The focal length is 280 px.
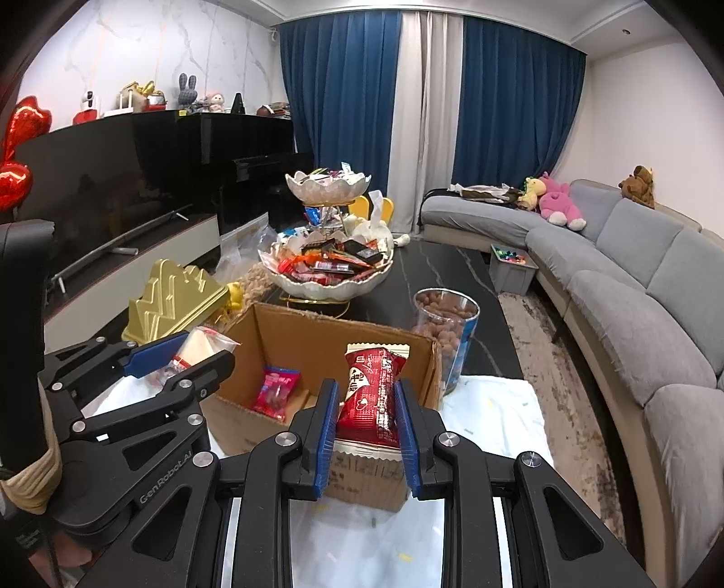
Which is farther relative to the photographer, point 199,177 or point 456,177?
point 456,177

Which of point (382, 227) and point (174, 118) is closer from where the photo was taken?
point (382, 227)

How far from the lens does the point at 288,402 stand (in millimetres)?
368

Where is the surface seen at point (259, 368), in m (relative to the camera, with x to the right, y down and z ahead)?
(-0.151, 0.082, 0.371)

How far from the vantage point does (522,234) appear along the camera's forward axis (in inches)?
63.14

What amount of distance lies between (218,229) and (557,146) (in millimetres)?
2984

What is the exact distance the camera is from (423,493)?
0.063m

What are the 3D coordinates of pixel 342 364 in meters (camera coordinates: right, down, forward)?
(-0.030, 0.067, 0.345)

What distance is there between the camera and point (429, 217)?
1.797 metres

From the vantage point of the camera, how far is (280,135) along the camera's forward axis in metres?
2.213

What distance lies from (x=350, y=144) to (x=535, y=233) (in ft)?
5.804

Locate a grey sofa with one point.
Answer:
(634,294)

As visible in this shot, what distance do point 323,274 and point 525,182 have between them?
2.400 metres

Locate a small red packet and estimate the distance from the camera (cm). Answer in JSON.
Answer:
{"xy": [276, 391], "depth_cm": 35.3}

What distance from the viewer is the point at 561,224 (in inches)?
65.27

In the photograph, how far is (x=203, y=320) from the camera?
1.332 ft

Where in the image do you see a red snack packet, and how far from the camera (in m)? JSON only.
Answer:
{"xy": [369, 394], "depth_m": 0.113}

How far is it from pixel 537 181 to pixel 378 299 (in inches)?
88.75

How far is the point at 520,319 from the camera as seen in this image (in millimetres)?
1344

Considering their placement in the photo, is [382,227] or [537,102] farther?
[537,102]
